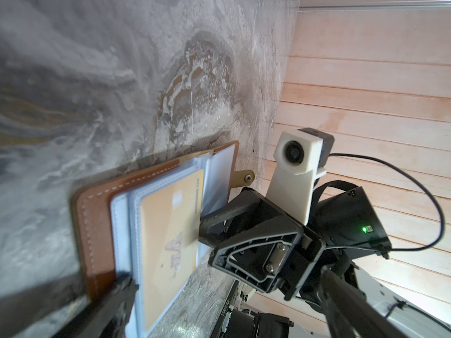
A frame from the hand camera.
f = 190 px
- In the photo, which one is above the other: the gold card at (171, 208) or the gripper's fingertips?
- In the photo, the gold card at (171, 208) is above the gripper's fingertips.
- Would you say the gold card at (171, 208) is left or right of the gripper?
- Left.
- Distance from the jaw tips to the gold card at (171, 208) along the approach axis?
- 1.1 in ahead.
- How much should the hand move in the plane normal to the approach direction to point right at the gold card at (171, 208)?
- Go 1.1 in to the left and 0.9 in up.
